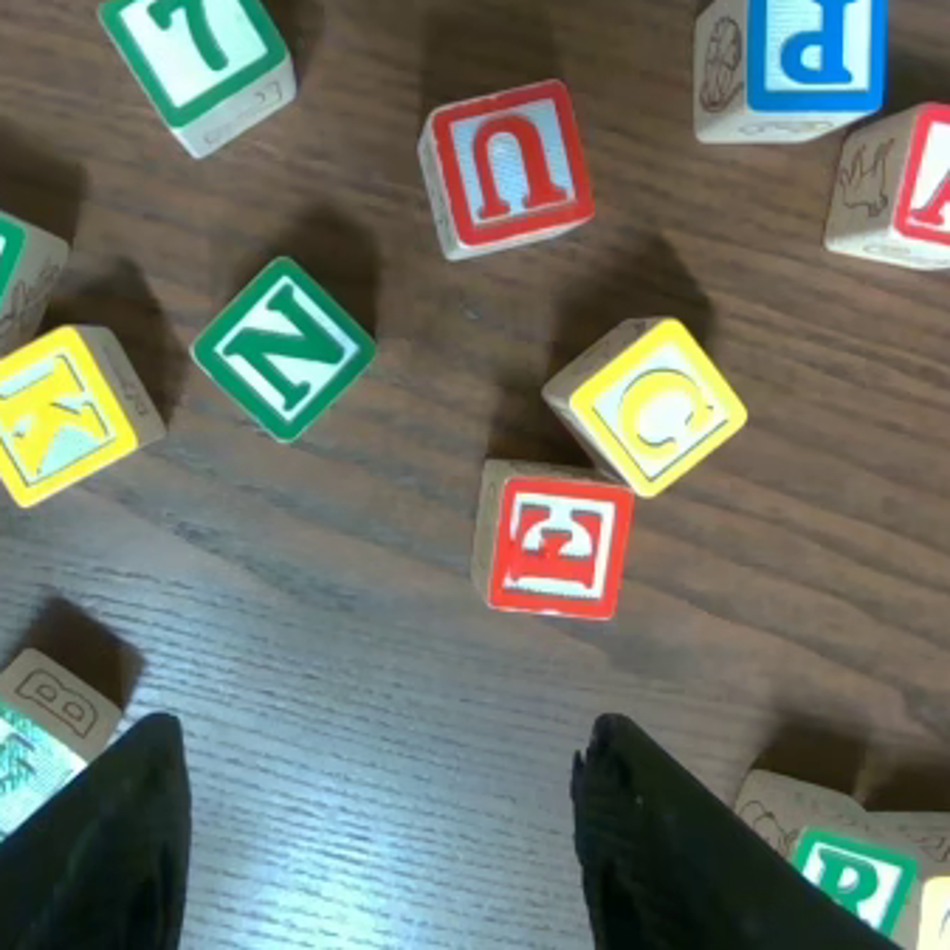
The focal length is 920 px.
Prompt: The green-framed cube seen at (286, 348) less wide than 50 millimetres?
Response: Yes

